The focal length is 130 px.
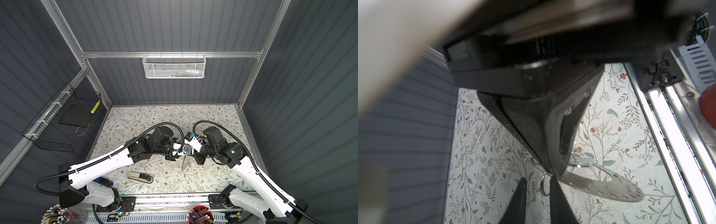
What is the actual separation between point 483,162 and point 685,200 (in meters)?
0.518

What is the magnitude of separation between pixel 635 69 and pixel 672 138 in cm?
15.6

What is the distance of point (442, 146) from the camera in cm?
57.7

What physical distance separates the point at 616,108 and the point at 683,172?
0.503 feet

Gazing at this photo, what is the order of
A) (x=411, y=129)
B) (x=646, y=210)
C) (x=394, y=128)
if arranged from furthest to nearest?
(x=411, y=129), (x=394, y=128), (x=646, y=210)

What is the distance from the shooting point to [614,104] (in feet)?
1.006

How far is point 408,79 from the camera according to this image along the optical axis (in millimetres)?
522

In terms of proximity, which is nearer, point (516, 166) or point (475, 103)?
point (516, 166)

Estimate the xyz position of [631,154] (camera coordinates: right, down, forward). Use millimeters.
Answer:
(202, 84, 268)

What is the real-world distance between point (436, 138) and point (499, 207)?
0.412 metres

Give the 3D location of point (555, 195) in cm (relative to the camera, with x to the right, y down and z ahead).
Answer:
(1.1, 4.6, 7.4)

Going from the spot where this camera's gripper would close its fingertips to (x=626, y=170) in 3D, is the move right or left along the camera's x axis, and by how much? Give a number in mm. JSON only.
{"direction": "right", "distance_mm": 190}

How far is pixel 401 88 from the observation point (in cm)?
49.7

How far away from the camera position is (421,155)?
50.2 cm

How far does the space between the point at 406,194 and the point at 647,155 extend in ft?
2.413

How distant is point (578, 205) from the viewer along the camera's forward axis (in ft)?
0.953

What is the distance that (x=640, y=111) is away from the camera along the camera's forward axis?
0.917 ft

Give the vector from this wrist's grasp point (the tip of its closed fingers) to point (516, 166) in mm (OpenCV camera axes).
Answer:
(-64, 108, 299)

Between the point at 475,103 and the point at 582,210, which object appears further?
the point at 475,103

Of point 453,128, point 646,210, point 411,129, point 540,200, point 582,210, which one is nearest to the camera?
point 646,210

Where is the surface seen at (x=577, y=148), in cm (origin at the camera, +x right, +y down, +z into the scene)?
(10.4, 8.5, 32.2)

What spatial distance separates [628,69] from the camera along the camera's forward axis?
310mm

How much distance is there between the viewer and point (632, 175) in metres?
0.259

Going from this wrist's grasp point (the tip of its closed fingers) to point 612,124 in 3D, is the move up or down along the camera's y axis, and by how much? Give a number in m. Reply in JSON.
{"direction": "up", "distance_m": 0.024}

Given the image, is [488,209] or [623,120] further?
[488,209]

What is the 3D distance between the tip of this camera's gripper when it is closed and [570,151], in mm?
35

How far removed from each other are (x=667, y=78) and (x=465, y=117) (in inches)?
27.08
